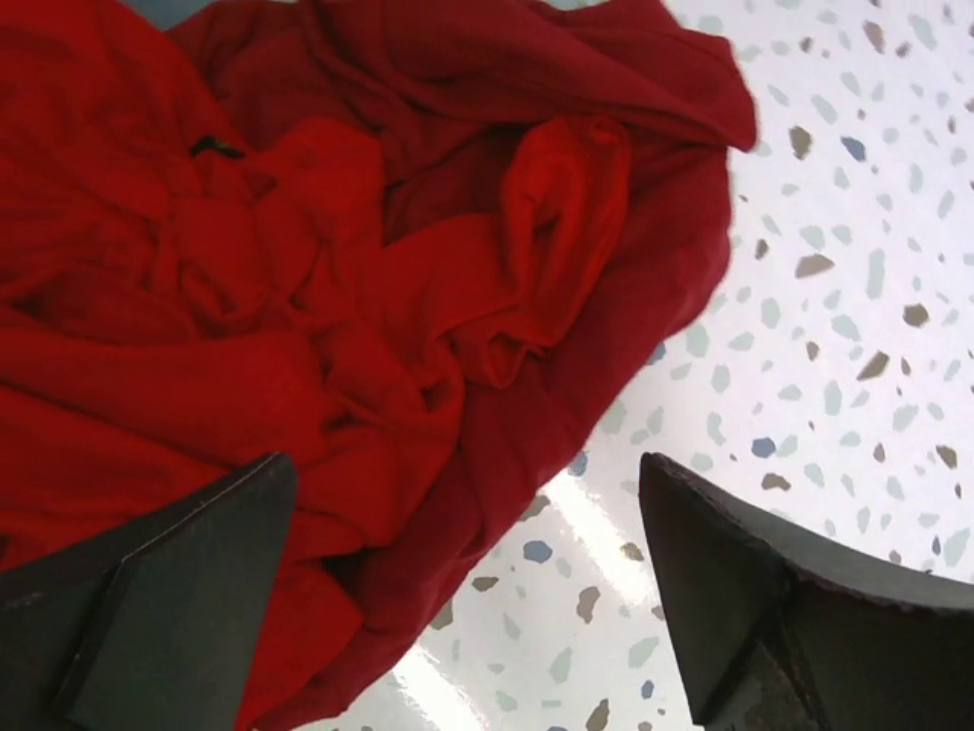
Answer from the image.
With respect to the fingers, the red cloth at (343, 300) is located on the left.
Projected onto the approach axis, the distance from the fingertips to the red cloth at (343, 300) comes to 4 inches.
